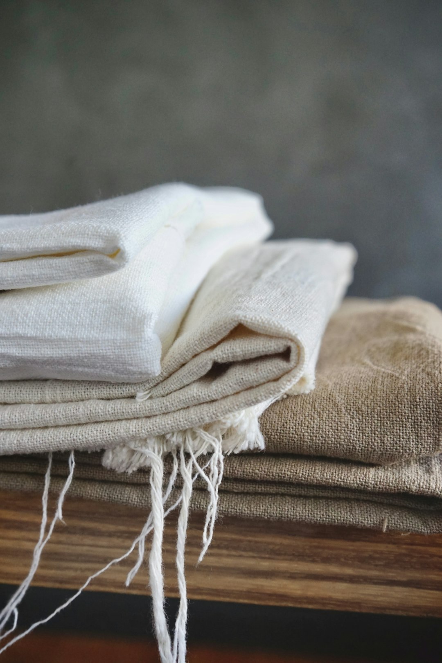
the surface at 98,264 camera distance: 11.3 in
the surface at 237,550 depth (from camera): 12.5 in
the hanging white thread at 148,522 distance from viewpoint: 11.6 in
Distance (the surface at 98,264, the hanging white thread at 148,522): 4.3 in
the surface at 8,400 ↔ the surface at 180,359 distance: 3.2 in
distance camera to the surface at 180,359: 11.6 in
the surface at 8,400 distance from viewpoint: 12.3 in
